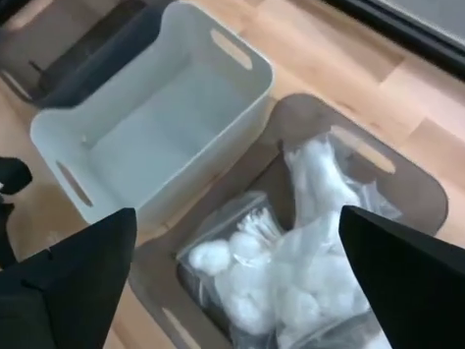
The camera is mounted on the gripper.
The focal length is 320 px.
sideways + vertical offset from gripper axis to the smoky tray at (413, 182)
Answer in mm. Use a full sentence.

The sideways and vertical offset from the gripper's axis to the smoky tray at (413, 182) is 126 mm to the right and 28 mm down.

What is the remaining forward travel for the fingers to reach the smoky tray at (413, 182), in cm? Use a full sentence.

The forward distance from the fingertips along the gripper's axis to the smoky tray at (413, 182) is 10.6 cm.

